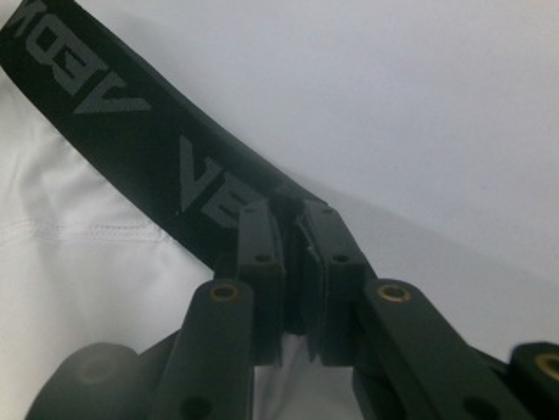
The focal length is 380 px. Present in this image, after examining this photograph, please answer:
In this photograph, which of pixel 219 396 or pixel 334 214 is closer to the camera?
pixel 219 396

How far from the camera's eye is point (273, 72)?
0.490 feet

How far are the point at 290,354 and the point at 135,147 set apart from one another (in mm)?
79

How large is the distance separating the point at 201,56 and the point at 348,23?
62 millimetres

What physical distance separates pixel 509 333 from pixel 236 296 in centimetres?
7.8

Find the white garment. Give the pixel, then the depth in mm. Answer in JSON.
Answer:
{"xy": [13, 263], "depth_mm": 126}

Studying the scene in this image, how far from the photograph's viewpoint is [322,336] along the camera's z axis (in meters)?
0.077

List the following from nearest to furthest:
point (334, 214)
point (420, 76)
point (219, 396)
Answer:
point (219, 396) → point (334, 214) → point (420, 76)

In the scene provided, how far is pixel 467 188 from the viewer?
0.121 meters

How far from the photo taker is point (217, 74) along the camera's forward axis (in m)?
0.152

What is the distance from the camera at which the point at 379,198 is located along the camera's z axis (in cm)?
12.3

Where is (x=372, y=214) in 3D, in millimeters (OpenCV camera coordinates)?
(29, 1, 121)

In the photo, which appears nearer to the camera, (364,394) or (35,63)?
(364,394)

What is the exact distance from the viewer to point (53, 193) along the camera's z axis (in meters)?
0.137

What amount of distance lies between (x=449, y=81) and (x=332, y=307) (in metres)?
0.103

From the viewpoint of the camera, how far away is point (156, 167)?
0.116m

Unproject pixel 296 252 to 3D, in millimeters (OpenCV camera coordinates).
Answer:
(4, 11, 94)

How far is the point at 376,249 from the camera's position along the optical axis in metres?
0.116
